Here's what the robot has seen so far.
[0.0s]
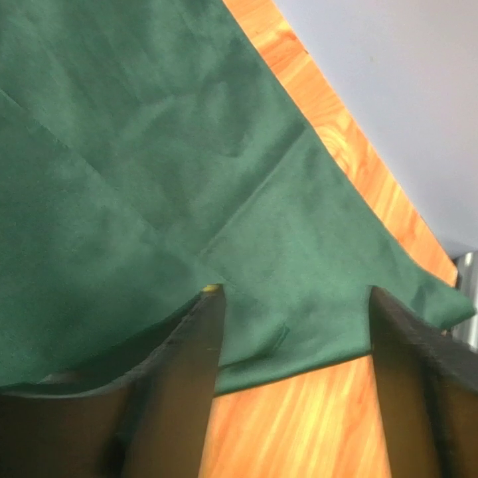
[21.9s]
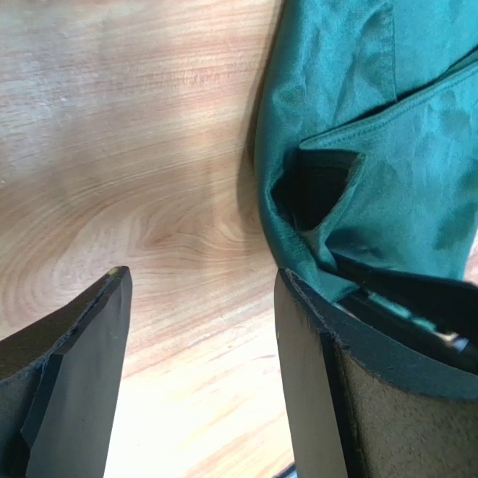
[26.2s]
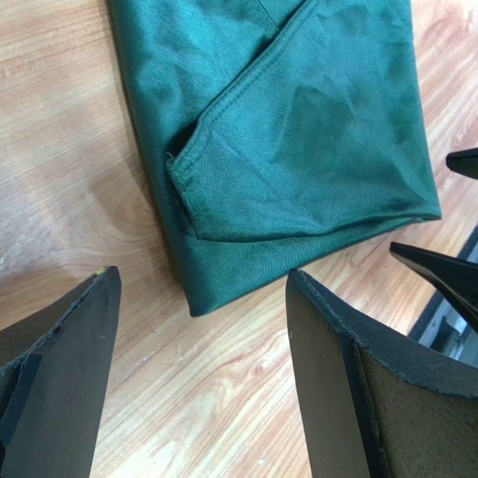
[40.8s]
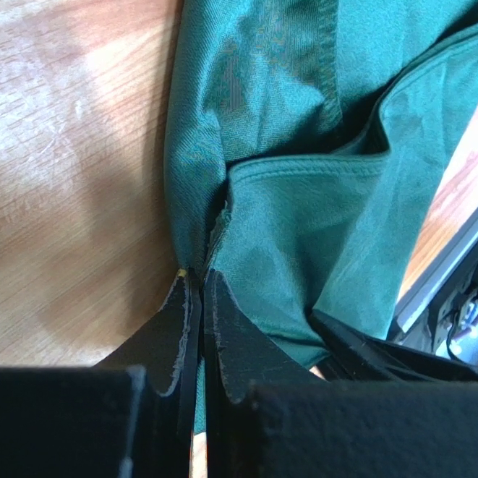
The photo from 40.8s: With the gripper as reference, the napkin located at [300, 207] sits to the right.
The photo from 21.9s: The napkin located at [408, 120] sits 7.2 inches from the gripper's fingertips.
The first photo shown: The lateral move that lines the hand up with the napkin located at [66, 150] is 3.6 inches to the left.
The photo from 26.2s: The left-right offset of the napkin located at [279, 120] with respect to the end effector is 1.5 inches to the right.
